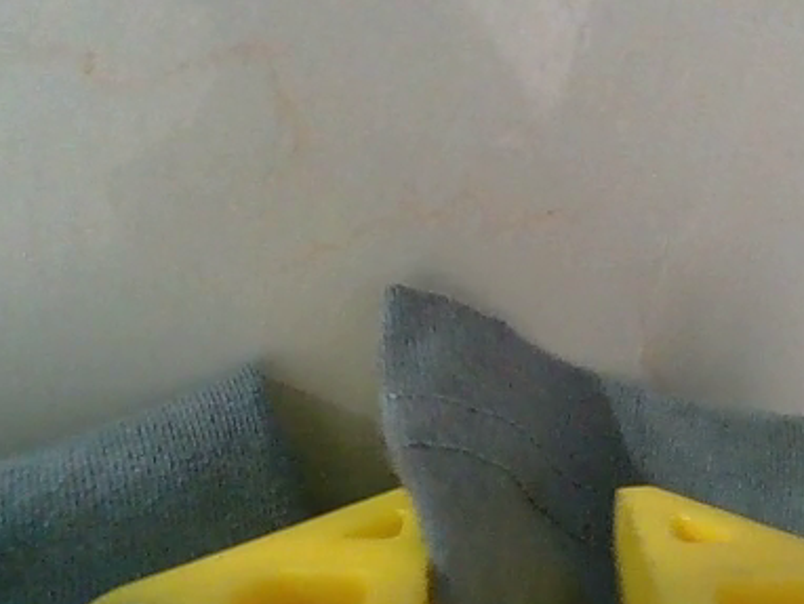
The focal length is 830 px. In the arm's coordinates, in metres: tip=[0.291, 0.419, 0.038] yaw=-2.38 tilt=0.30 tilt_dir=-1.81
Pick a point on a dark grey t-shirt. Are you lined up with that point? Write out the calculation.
Dark grey t-shirt: pixel (489, 396)
Where the gripper would land: (538, 523)
Offset right in the image ~ -0.004 m
Offset up in the image ~ 0.012 m
Image right, in the arm's axes = (cos(yaw), sin(yaw)) = (cos(-2.38), sin(-2.38)) = (-0.724, -0.690)
Image up, in the arm's axes = (-sin(yaw), cos(yaw)) = (0.690, -0.724)
Move = offset right * image right + offset up * image up = -0.004 * (-0.724, -0.690) + 0.012 * (0.690, -0.724) = (0.011, -0.006) m
Target = tip + move = (0.291, 0.419) + (0.011, -0.006) = (0.302, 0.413) m
Distance to move = sqrt(0.011**2 + (-0.006)**2) = 0.013 m
Lined up (within 0.02 m)? 0.013 < 0.02, so yes
